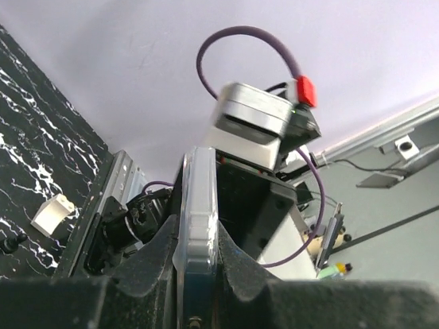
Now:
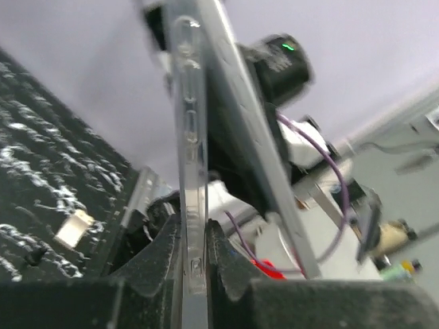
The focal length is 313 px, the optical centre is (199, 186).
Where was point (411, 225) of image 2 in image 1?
[349, 230]
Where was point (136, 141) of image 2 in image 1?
[115, 123]
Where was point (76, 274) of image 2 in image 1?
[52, 264]
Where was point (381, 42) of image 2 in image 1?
[368, 64]
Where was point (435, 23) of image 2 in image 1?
[416, 56]
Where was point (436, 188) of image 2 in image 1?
[373, 198]
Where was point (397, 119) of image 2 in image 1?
[369, 138]
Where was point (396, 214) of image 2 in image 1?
hidden
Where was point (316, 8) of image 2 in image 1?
[318, 20]
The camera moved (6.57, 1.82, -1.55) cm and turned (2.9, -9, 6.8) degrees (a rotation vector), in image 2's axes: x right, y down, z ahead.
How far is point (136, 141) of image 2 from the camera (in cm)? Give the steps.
Same point in image 1: (115, 123)
Lens distortion: small
Without the rotation = (115, 123) rotated by (-2.9, 9, -6.8) degrees = (161, 148)
Shift in x = 161 - 136 = 25 px
Pixels from centre = 161 - 199 = -38 px
Depth = (focal length × move right - pixels from centre × move ahead) / shift = (313 × 6.57 - (-38) × (-1.55)) / 25 = (2056.41 - 58.9) / 25 = 1997.51 / 25 = 79.9 cm
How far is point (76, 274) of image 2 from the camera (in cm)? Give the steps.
Same point in image 1: (52, 264)
Lens distortion: small
Without the rotation = (52, 264) rotated by (-2.9, 9, -6.8) degrees = (117, 290)
Shift in x = 117 - 76 = 41 px
Pixels from centre = 117 - 199 = -82 px
Depth = (focal length × move right - pixels from centre × move ahead) / shift = (313 × 6.57 - (-82) × (-1.55)) / 41 = (2056.41 - 127.1) / 41 = 1929.31 / 41 = 47.1 cm
